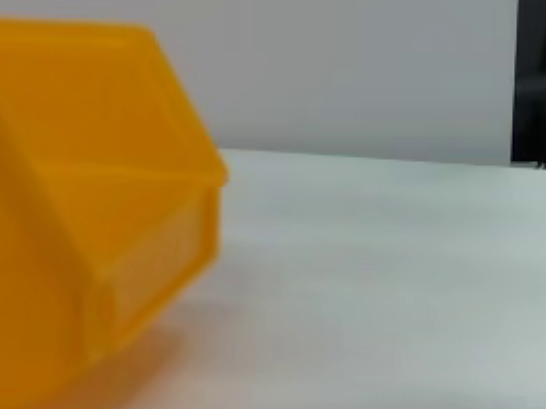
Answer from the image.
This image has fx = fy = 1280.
How far does the camera sit from pixel (473, 277)? About 59.1 cm.
How far does the camera sit from pixel (379, 244)? About 64.2 cm.
How far does the camera sit from pixel (526, 156)? About 177.5 cm.
How far does the camera sit from pixel (442, 330)? About 52.8 cm.
How far does the camera sit from pixel (429, 110)? About 83.0 cm.
How far does the camera sit from pixel (9, 175)? About 40.9 cm.
i need the depth for pixel (19, 164) Around 40.6 cm.
In the actual world, pixel (19, 164) is how far from pixel (9, 175)? ~0.5 cm
